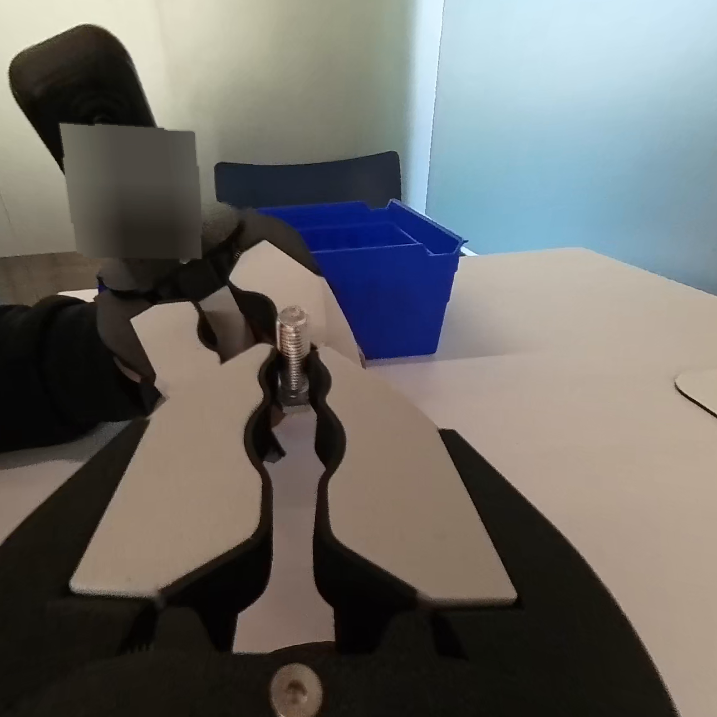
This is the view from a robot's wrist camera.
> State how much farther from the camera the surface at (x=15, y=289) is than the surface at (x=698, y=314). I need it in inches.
about 29.8 in
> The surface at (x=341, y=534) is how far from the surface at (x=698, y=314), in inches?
about 21.1 in
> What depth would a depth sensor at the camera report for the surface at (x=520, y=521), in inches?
about 3.0 in
